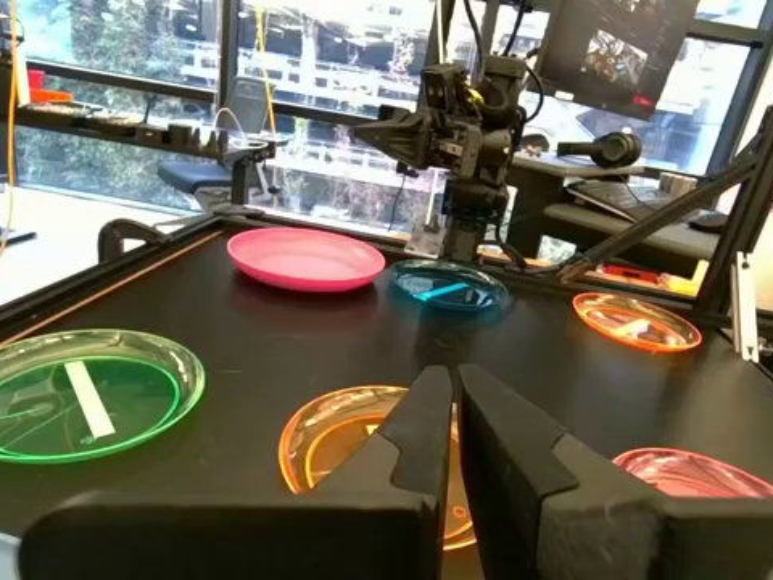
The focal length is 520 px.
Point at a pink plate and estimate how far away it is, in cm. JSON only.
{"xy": [308, 260], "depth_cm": 68.9}
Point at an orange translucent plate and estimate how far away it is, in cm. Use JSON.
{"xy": [630, 321], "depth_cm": 66.2}
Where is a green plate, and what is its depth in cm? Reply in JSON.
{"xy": [76, 393], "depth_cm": 36.1}
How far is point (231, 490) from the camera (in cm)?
30.8
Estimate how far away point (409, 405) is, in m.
0.09
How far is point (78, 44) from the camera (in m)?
2.58
